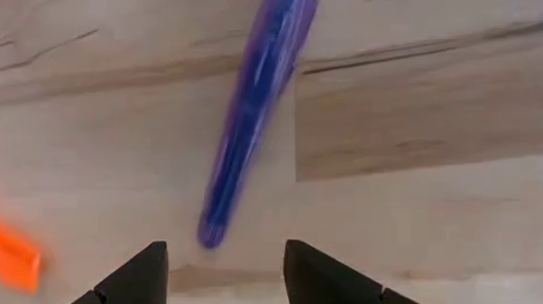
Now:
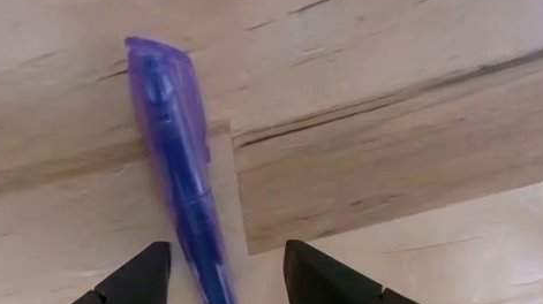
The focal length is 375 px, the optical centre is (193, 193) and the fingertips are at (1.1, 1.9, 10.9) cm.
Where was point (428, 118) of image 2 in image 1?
[484, 68]
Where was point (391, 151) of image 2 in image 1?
[441, 98]
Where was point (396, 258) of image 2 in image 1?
[430, 207]
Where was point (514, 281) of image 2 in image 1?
[540, 251]
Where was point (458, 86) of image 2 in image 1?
[519, 39]
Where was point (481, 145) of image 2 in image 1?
[533, 103]
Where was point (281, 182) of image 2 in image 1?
[335, 114]
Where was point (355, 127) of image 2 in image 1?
[412, 68]
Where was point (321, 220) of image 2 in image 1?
[366, 156]
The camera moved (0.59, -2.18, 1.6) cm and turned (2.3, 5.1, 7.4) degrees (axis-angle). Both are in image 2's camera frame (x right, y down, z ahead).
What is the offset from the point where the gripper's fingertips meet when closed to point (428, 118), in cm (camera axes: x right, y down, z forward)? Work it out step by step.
Match in image 1: (484, 68)
Lens distortion: small
Without the rotation = (484, 68) rotated by (-2.3, -5.1, -7.4) degrees = (415, 60)
Disparity in y = 60 - 118 = -58 px
Pixels from centre = 60 - 193 = -133 px
Depth = (focal length · move down - pixels from centre · move ahead) / disparity = (375 · (-2.18) - (-133) · 1.6) / (-58) = (-817.5 - (-212.8)) / (-58) = -604.7 / (-58) = 10.4 cm
Right of the camera = (x - centre x) · depth / focal length = (428 - 193) · 10.4 / 375 = 6.5 cm
Down from the camera = (y - centre y) · depth / focal length = (118 - 193) · 10.4 / 375 = -2.1 cm
From the fingertips = (right, down, depth) - fingertips = (6.5, -2.1, 10.4) - (1.1, 1.9, 10.9) = (5.4, -4.0, -0.5) cm
Would closing now pinch that exact spot? no
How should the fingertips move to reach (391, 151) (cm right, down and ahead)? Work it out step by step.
Match in image 1: (441, 98)
Lens distortion: small
Without the rotation = (441, 98) rotated by (-2.3, -5.1, -7.4) degrees = (381, 91)
Disparity in y = 91 - 151 = -60 px
Pixels from centre = 91 - 193 = -102 px
Depth = (focal length · move down - pixels from centre · move ahead) / disparity = (375 · (-2.18) - (-102) · 1.6) / (-60) = (-817.5 - (-163.2)) / (-60) = -654.3 / (-60) = 10.9 cm
Right of the camera = (x - centre x) · depth / focal length = (391 - 193) · 10.9 / 375 = 5.8 cm
Down from the camera = (y - centre y) · depth / focal length = (151 - 193) · 10.9 / 375 = -1.2 cm
From the fingertips = (right, down, depth) - fingertips = (5.8, -1.2, 10.9) - (1.1, 1.9, 10.9) = (4.7, -3.1, 0.0) cm
Would closing now pinch that exact spot? no
